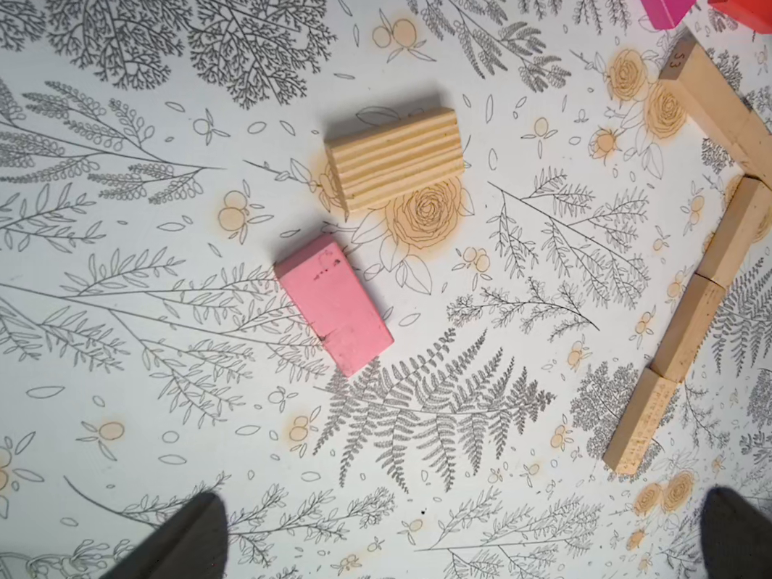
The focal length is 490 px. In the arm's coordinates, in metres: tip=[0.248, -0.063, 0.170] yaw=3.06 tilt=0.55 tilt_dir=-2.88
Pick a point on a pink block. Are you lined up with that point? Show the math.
Pink block: at (317, 278)
Spot straight below the gripper: (295, 273)
Offset right in the image ≈ 0.008 m
Offset up in the image ≈ -0.003 m
Image right, in the arm's axes = (cos(yaw), sin(yaw)) = (cos(3.06), sin(3.06)) = (-0.997, 0.082)
Image up, in the arm's axes = (-sin(yaw), cos(yaw)) = (-0.082, -0.997)
Move = offset right × image right + offset up × image up = 0.008 × (-0.997, 0.082) + (-0.003) × (-0.082, -0.997) = (-0.008, 0.004) m
Goal = tip + move = (0.248, -0.063) + (-0.008, 0.004) = (0.240, -0.059) m
Length of the move = √((-0.008)² + 0.004²) = 0.009 m
Lined up (within 0.02 m)? 0.009 < 0.02, so yes
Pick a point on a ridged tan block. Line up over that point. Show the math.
Ridged tan block: at (389, 159)
Spot straight below the gripper: (295, 273)
Offset right in the image ≈ 0.044 m
Offset up in the image ≈ 0.043 m
Image right, in the arm's axes = (cos(yaw), sin(yaw)) = (cos(3.06), sin(3.06)) = (-0.997, 0.082)
Image up, in the arm's axes = (-sin(yaw), cos(yaw)) = (-0.082, -0.997)
Move = offset right × image right + offset up × image up = 0.044 × (-0.997, 0.082) + 0.043 × (-0.082, -0.997) = (-0.047, -0.039) m
Goal = tip + move = (0.248, -0.063) + (-0.047, -0.039) = (0.201, -0.102) m
Length of the move = √((-0.047)² + (-0.039)²) = 0.061 m
Lined up before moving (within 0.02 m)? 0.061 ≥ 0.02, so no
